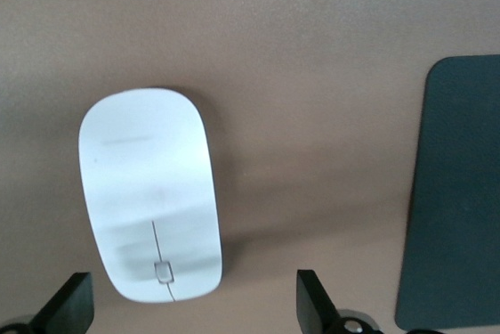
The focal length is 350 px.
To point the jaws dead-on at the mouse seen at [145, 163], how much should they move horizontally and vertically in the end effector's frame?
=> 0.9 inches left, 2.2 inches up
